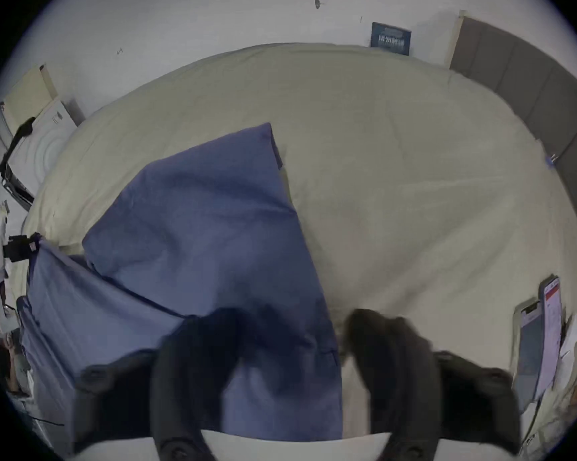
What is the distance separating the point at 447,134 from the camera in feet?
0.548

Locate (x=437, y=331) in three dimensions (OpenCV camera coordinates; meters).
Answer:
(0.098, 0.069, 0.088)

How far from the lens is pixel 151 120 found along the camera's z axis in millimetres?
213

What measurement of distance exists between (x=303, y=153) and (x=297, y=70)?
24.5 cm

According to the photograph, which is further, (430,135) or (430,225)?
(430,135)

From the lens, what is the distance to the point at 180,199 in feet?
0.481

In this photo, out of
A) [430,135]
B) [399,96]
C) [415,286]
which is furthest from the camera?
[399,96]

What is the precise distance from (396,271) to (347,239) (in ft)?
0.129

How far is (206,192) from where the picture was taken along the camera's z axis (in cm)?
14.4

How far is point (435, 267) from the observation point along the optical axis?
0.105 metres

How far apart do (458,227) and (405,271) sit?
70 millimetres

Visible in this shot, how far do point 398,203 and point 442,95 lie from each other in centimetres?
35.1

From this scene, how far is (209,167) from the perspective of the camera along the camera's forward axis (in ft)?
0.471

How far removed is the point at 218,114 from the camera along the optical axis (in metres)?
0.194

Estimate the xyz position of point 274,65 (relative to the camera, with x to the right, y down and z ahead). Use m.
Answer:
(-0.033, -0.326, 0.282)

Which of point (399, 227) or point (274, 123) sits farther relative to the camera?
point (274, 123)

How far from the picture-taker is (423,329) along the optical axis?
9.1cm

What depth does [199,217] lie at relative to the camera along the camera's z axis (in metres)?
0.142

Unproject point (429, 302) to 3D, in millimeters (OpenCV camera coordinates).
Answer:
(93, 49, 97)

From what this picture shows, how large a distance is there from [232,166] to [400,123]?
0.192 m

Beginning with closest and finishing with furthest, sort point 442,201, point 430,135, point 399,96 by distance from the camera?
point 442,201 < point 430,135 < point 399,96

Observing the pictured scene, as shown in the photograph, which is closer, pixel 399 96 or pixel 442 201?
pixel 442 201
